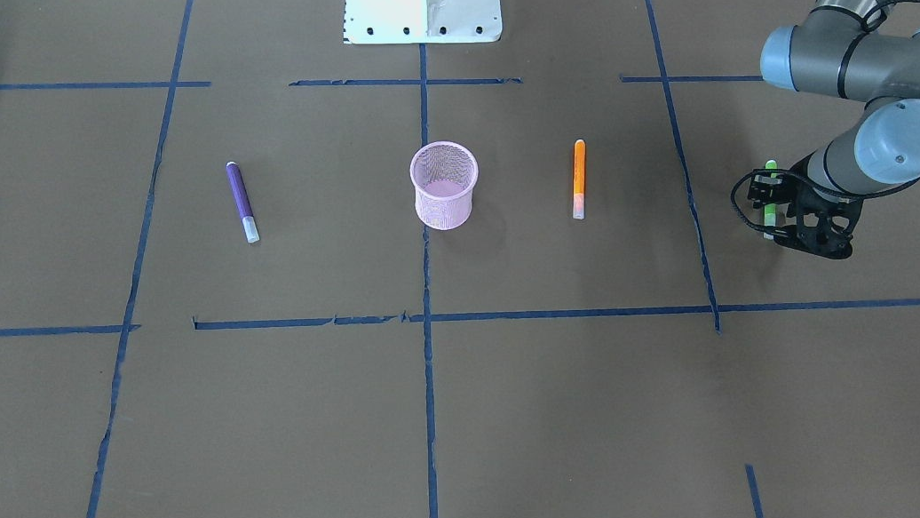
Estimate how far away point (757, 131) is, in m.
0.987
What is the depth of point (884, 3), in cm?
72.5
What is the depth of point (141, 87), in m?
0.970
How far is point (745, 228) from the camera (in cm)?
91.6
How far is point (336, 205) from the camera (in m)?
0.896
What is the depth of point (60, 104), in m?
0.950
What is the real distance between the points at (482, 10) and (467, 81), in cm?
14.3
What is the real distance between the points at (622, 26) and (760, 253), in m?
0.456
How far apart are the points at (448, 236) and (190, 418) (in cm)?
41.0
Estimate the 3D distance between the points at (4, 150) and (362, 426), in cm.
68.7
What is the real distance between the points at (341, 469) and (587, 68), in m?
0.720
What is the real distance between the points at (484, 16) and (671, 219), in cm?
46.6
